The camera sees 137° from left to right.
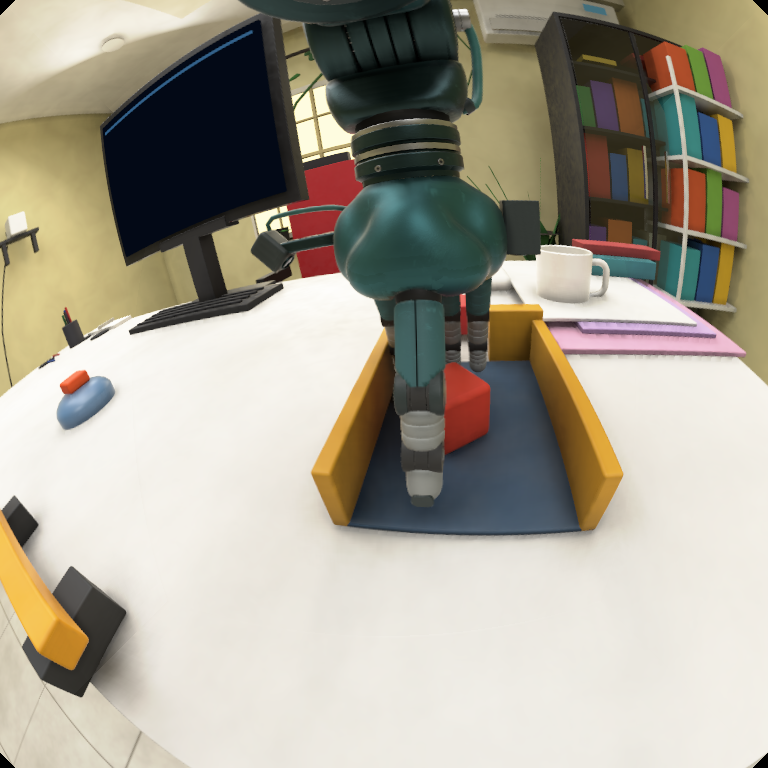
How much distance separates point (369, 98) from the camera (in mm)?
112

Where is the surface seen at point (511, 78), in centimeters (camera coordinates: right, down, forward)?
(103.4, -247.7, 160.5)

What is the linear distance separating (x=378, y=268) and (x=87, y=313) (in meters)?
3.642

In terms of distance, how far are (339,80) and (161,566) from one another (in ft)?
1.033

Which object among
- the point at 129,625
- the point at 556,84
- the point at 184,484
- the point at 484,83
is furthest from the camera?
the point at 484,83

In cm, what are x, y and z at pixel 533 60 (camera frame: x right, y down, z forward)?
(122.5, -265.0, 144.6)

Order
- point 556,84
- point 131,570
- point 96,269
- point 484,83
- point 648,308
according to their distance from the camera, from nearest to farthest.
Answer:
1. point 131,570
2. point 648,308
3. point 556,84
4. point 484,83
5. point 96,269

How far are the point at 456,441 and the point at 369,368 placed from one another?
8.6 centimetres

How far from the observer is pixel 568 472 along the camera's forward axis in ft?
0.583

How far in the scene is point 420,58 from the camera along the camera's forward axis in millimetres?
101

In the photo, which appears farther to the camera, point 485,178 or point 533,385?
point 485,178

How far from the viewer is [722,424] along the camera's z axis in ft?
0.569

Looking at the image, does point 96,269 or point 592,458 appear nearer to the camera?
point 592,458

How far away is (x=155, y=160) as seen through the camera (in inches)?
22.86

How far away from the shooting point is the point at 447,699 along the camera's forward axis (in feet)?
0.291

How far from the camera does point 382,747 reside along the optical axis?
0.071 metres

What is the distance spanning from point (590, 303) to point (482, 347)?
0.858ft

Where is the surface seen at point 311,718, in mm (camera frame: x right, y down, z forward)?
(-32, 149, 84)

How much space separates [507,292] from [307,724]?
1.975 feet

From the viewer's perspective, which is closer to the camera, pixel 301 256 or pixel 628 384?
pixel 628 384

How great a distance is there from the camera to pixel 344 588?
147mm

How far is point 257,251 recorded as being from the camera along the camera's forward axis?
0.184 metres

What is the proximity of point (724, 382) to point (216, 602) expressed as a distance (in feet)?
1.662
